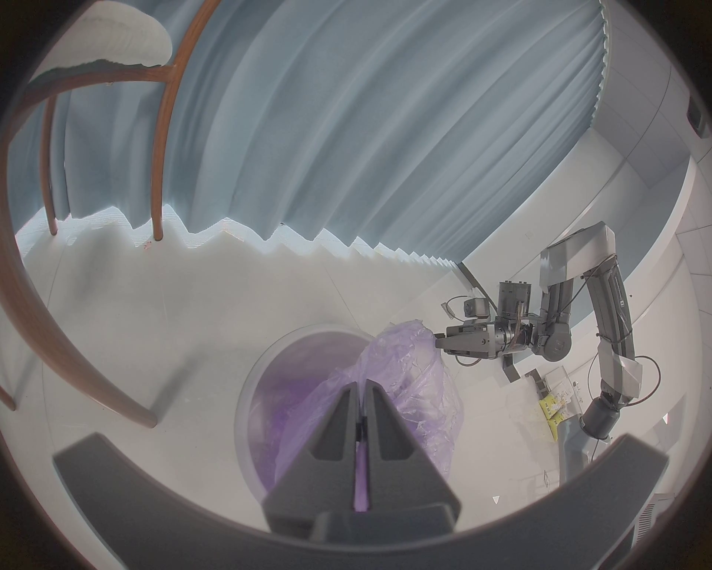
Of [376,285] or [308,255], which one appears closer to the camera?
[308,255]

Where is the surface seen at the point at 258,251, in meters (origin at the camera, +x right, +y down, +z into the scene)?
(-0.298, -0.103, 0.538)

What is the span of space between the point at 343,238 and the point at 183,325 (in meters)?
0.645

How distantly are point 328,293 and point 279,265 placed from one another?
0.178 meters

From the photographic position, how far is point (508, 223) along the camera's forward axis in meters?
1.933

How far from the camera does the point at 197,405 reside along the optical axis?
0.233 meters

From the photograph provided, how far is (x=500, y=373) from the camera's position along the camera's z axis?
113.4cm

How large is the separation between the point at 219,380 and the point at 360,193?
0.710 metres

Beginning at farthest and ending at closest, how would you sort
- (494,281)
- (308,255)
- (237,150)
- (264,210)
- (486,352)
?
(494,281) > (308,255) > (264,210) > (237,150) > (486,352)

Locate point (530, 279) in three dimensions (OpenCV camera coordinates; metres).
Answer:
(2.131, -0.074, 1.842)

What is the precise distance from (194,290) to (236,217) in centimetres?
26.5

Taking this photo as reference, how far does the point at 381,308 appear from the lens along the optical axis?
0.733 meters

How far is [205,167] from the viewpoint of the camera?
0.962 feet

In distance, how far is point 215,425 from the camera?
0.232 m

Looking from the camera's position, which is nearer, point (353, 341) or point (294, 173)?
point (353, 341)

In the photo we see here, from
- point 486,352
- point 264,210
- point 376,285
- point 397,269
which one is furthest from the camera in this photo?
point 397,269

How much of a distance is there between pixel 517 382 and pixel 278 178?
7.170 feet

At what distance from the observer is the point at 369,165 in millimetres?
615

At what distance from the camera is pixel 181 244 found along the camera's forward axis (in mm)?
383

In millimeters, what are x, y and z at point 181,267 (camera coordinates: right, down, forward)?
(-414, -43, 355)

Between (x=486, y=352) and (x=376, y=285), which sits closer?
(x=486, y=352)

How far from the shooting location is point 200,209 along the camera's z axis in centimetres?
36.5

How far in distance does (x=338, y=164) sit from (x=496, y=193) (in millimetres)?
1377
